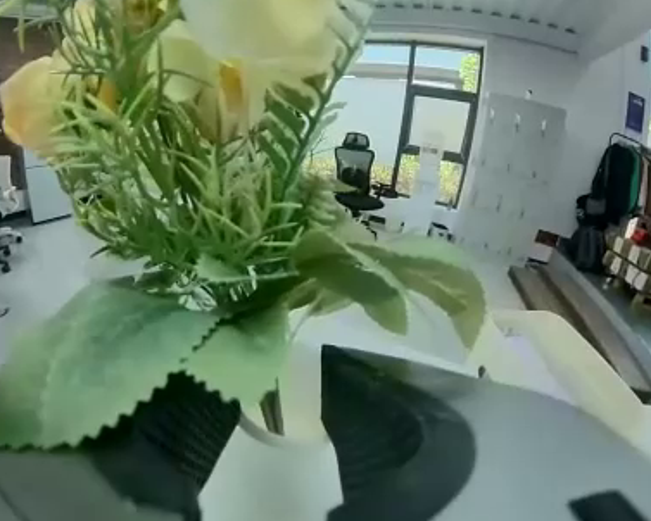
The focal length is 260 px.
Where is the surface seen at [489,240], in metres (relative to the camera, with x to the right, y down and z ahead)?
(1.897, -0.182, 2.843)

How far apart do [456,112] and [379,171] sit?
1.348 m

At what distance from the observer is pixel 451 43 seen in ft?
8.675

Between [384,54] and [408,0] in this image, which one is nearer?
[408,0]

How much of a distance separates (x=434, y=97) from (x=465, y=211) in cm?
161.7

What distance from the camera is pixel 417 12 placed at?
2.343 m

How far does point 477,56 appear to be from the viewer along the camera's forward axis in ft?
8.539

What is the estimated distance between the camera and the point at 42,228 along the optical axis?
1.836 m

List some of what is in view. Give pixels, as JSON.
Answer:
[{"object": "white vase", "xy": [266, 518]}]

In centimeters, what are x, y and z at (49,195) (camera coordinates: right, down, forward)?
(-301.4, -61.6, 184.6)

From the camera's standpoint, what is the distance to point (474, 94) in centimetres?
283.8

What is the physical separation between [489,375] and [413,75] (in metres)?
3.897

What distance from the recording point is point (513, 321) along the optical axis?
33.3 centimetres

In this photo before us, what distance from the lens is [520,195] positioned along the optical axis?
2.540 m

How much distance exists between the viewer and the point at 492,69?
97.93 inches

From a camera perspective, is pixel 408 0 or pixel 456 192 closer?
pixel 408 0

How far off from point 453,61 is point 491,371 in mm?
3951
